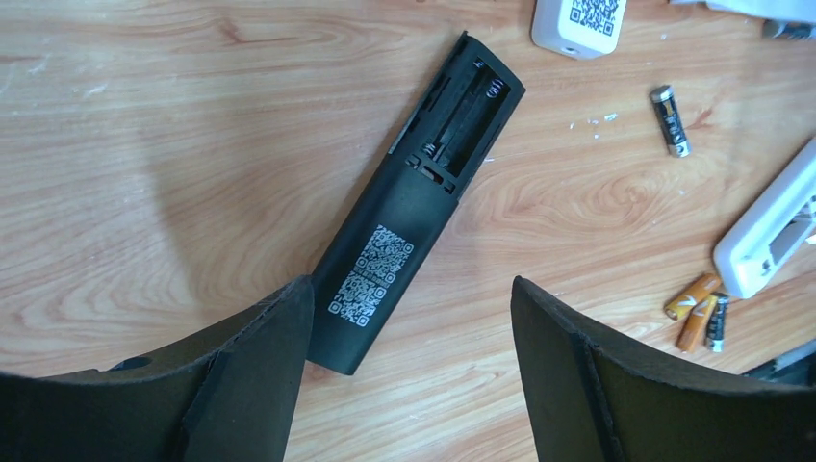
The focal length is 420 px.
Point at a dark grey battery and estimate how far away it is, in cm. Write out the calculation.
Pixel: (661, 95)
Edges: (659, 86), (682, 156)
Size in the image = sqrt((682 - 659)^2 + (156 - 86)^2) = 74 px
Actual size: about 4.3 cm
Distance from the camera = focal length * actual size / size in the image = 420 * 4.3 / 74 = 24.4 cm
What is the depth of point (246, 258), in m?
0.166
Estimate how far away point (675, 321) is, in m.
0.281
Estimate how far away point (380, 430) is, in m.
0.208
